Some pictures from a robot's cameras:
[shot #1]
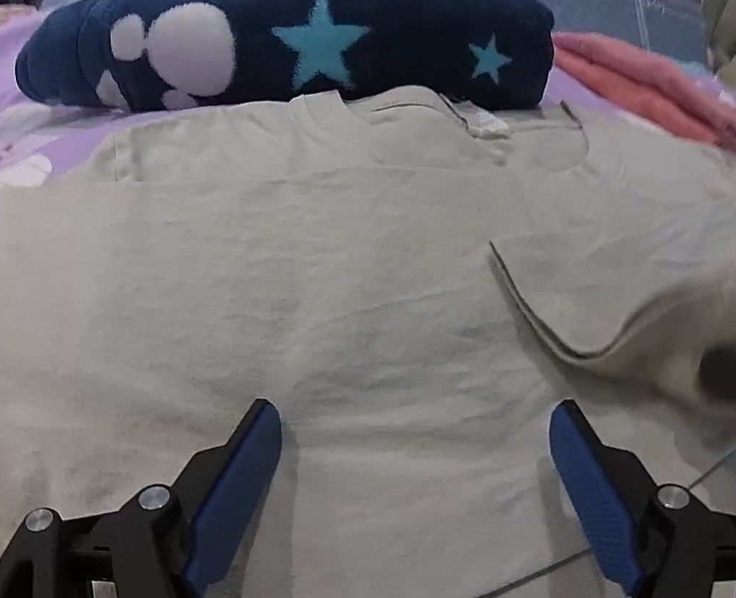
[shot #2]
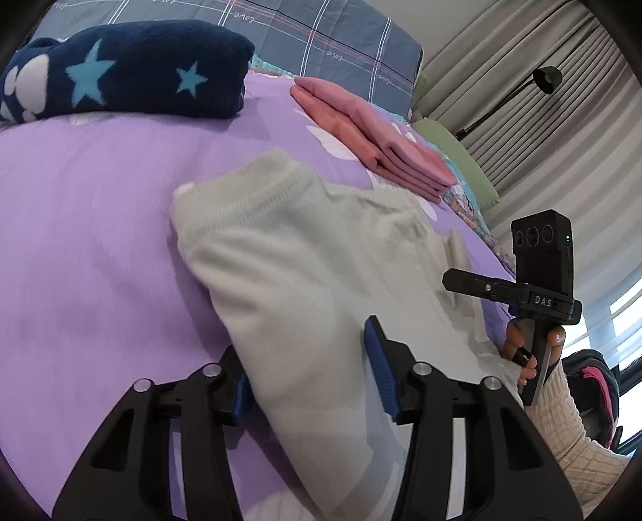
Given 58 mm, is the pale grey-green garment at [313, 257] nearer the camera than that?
Nope.
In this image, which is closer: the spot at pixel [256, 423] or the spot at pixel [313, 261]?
spot at pixel [256, 423]
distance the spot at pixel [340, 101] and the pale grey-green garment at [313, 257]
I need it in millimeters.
259
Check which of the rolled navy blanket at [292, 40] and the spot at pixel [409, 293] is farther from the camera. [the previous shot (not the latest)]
rolled navy blanket at [292, 40]
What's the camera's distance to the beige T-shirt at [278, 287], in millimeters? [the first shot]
141
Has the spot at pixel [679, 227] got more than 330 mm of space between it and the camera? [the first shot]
Nope.
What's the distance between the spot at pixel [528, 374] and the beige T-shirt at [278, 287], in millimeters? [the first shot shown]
83
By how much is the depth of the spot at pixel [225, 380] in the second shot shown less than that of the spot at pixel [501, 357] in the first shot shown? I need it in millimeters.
61
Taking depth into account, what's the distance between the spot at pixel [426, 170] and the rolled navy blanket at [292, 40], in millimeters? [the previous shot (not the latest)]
118
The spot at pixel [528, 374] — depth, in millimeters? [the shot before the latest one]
131
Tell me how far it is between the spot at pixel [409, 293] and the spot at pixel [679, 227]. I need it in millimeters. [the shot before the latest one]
158
